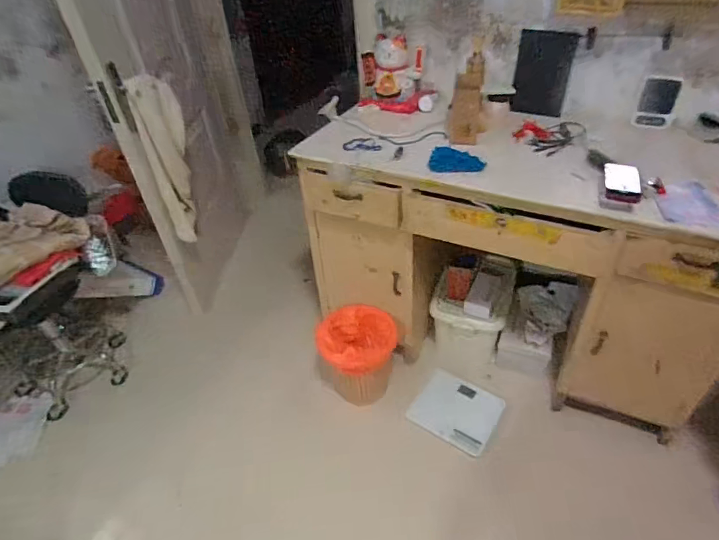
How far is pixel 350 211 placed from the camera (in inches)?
54.91

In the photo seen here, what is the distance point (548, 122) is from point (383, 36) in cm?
68.6

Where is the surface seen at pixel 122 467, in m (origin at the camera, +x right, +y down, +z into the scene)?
(-0.991, 0.837, 1.992)

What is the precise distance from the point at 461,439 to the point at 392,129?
1092 millimetres

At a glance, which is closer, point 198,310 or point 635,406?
point 635,406

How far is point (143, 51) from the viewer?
170.8cm

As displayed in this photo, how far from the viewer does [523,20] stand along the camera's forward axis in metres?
1.521

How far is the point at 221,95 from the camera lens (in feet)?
7.547

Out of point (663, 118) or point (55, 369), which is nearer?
point (663, 118)

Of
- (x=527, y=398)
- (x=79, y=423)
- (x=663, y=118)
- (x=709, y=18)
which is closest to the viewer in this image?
(x=709, y=18)

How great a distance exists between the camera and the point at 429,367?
180.8 cm

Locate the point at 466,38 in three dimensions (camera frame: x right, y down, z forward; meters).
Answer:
(0.406, -0.865, 1.633)

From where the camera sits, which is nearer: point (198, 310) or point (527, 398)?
point (527, 398)

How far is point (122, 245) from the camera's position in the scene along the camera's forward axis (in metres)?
2.531

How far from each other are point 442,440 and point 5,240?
5.281 ft

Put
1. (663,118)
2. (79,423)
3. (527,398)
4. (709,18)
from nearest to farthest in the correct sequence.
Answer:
(709,18) < (663,118) < (527,398) < (79,423)

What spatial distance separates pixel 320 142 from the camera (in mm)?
1429

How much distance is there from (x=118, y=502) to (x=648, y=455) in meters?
2.107

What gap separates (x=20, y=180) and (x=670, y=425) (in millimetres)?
2364

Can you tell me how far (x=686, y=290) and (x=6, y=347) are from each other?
215.9cm

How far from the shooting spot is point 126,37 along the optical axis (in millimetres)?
1617

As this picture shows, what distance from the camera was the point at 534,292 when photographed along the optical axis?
5.872ft

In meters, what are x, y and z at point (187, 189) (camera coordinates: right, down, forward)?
(-0.663, -0.316, 1.820)
